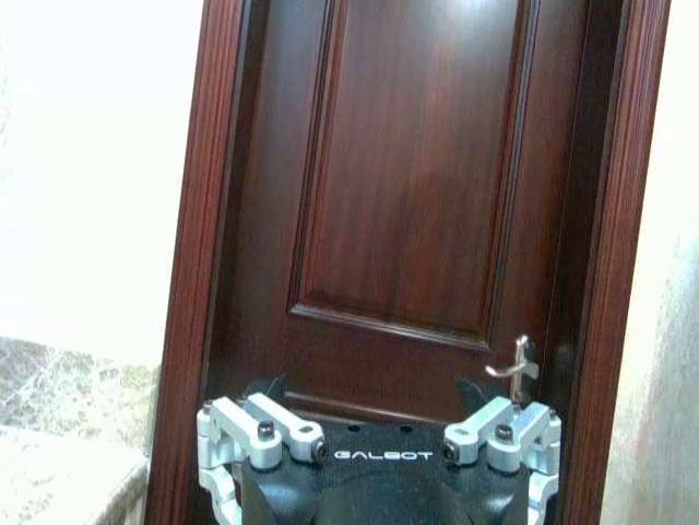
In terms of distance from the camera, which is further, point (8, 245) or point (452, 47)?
point (452, 47)

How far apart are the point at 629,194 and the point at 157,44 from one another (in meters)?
0.887

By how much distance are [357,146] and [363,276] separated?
20.4 centimetres

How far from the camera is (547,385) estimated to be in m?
0.742

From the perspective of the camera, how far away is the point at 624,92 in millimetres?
664

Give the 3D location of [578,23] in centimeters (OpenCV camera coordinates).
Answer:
(48.7, -39.8, 76.4)

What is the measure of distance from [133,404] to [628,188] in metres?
0.945

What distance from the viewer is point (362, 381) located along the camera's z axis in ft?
2.440

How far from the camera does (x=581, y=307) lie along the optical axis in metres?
0.686

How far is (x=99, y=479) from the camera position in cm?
53.5

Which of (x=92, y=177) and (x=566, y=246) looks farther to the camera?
(x=566, y=246)

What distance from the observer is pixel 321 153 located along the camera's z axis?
731mm

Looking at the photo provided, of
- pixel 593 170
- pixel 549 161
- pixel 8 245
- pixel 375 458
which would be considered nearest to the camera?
pixel 375 458

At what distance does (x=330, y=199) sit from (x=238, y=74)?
0.243 m

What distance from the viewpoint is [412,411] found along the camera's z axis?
2.465 feet

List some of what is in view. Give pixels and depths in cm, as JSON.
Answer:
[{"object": "door", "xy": [405, 186], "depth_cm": 74.6}]

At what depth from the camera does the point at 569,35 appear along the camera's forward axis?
2.511 feet

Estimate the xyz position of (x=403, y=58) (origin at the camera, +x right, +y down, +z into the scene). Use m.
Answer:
(0.102, -0.329, 0.741)
